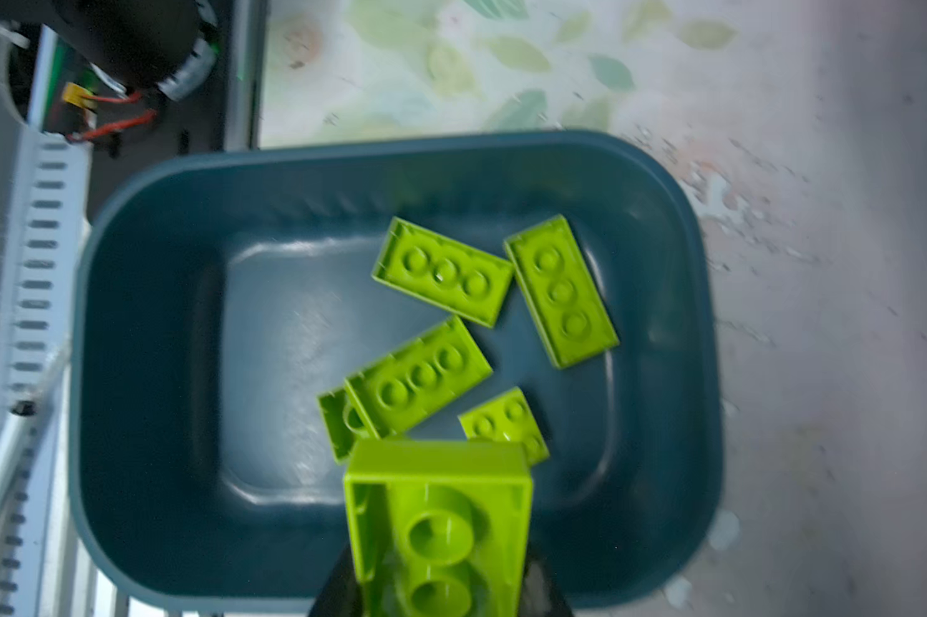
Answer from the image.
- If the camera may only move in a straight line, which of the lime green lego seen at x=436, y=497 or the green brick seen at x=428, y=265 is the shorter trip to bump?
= the lime green lego
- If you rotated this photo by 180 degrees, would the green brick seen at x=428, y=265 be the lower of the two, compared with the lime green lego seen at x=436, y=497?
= yes
